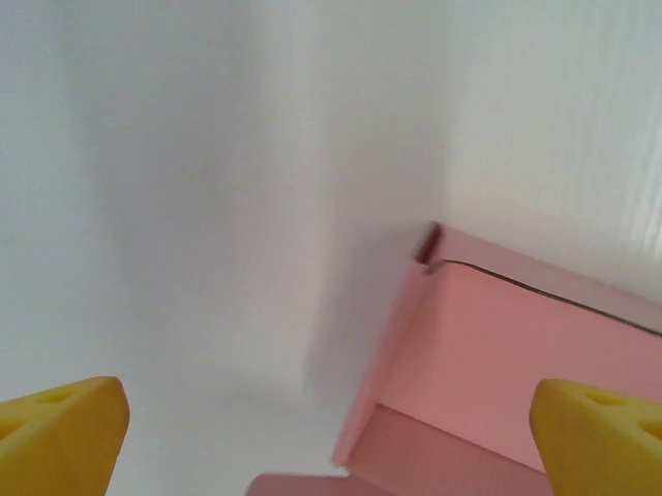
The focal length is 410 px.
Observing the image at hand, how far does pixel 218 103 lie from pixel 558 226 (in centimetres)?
13.7

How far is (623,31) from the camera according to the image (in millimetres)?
118

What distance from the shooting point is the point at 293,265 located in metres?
0.181

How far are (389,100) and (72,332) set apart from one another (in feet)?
0.743

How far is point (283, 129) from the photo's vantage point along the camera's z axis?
159 millimetres

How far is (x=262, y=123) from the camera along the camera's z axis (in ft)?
0.527

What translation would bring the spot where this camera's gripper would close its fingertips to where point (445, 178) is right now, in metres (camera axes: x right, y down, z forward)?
(0.041, -0.060, 0.056)

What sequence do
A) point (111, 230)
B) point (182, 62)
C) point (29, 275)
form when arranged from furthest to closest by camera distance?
point (29, 275) → point (111, 230) → point (182, 62)

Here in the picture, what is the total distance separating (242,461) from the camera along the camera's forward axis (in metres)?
0.244

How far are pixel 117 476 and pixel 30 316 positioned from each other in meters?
0.134

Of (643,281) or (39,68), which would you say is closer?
(643,281)

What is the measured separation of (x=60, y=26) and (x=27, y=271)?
0.457 feet

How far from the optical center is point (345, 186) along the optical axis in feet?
0.527

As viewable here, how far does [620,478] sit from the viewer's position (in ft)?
0.220

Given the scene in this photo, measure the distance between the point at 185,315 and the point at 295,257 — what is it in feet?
0.244

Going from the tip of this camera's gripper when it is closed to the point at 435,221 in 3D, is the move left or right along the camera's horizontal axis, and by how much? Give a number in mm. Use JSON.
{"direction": "right", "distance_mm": 40}

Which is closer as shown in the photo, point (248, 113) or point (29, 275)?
point (248, 113)

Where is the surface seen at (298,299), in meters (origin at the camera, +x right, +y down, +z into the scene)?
(-0.013, 0.024, 0.187)

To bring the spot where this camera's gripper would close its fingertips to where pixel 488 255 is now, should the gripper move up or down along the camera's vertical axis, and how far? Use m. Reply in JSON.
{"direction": "up", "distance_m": 0.032}

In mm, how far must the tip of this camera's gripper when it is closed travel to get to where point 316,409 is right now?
128

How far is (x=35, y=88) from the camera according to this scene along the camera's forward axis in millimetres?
184

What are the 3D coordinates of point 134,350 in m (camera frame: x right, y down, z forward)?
(-0.111, 0.059, 0.233)

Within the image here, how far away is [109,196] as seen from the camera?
19.6 centimetres

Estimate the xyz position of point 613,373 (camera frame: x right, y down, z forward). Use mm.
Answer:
(110, 48, 154)

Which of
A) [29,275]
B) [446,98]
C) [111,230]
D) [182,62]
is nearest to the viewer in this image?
[446,98]

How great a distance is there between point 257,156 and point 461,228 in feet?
0.284
